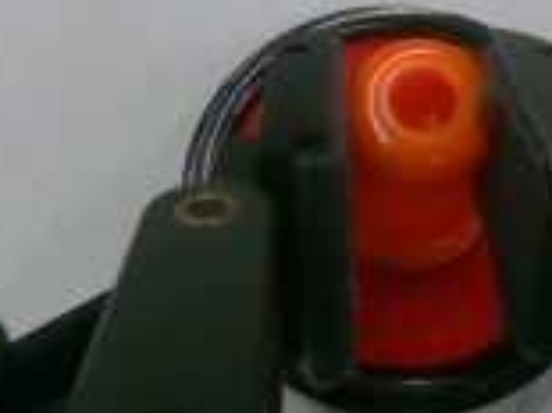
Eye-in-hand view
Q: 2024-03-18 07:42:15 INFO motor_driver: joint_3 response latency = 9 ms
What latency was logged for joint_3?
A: The logged latency for joint_3 was 9 ms.
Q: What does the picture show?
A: A close-up of dark gripper jaws around a round container with a red inside and a shiny orange rounded piece, on a pale surface.
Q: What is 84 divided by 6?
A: 84 divided by 6 is 14.
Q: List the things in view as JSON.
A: ["dark gripper jaws", "orange rounded piece", "round container with a red inside", "pale surface"]
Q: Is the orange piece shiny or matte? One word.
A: Shiny
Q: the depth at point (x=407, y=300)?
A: about 0.105 meters
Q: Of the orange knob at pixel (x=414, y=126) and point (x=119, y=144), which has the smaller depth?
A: the orange knob at pixel (x=414, y=126)
